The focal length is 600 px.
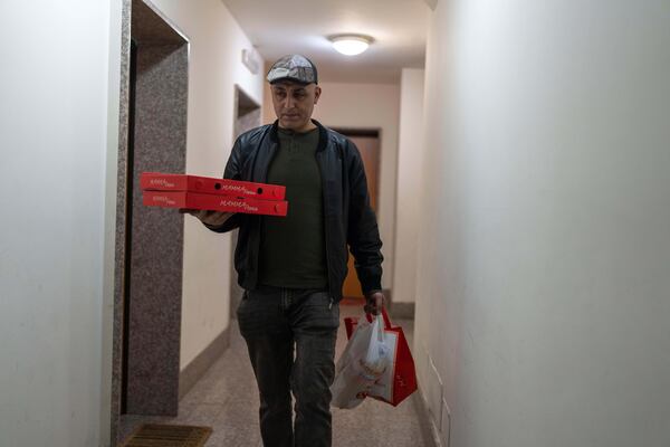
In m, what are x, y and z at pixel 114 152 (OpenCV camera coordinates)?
(-0.75, -0.24, 2.04)

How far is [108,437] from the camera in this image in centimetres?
212

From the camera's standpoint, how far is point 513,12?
4.92 ft

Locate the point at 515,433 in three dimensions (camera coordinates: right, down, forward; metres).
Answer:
(0.39, 0.46, 1.31)

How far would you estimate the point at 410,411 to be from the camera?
3117 mm

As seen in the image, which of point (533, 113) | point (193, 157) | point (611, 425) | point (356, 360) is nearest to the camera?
point (611, 425)

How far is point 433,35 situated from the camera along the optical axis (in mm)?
3117

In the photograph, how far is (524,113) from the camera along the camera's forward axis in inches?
53.2

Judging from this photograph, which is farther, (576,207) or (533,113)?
(533,113)

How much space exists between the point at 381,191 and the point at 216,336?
2.87 metres

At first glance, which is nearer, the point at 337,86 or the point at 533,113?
the point at 533,113

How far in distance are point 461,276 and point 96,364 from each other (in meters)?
1.25

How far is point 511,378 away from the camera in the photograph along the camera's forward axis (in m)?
1.35

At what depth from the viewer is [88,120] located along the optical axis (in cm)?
187

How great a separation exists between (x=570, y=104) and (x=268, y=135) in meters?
1.06

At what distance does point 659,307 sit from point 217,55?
10.6ft

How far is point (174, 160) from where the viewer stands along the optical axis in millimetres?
2846

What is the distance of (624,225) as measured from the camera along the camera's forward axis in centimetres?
84

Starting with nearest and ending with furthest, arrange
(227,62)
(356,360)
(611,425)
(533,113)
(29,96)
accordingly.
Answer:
(611,425), (533,113), (29,96), (356,360), (227,62)

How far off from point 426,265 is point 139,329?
142 cm

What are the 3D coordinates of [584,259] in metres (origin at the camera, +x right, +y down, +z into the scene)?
(0.41, 0.06, 0.98)

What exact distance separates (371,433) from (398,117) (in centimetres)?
406

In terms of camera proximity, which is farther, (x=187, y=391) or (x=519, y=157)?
(x=187, y=391)
